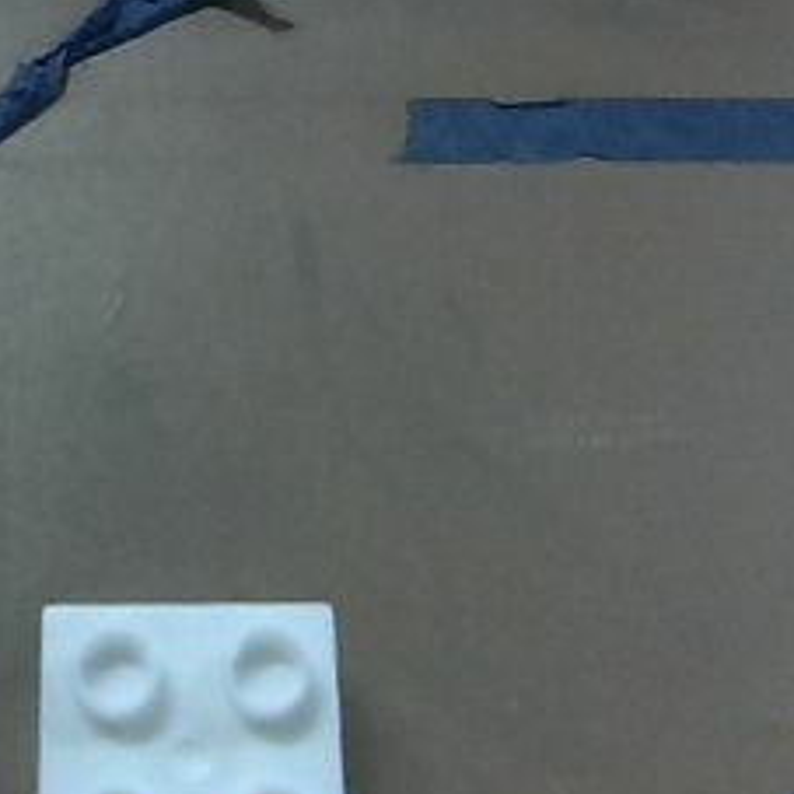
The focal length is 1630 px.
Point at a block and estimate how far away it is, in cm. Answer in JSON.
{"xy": [190, 715], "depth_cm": 17.2}
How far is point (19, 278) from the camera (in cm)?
21.5
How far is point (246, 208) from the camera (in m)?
0.22
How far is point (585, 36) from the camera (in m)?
0.23
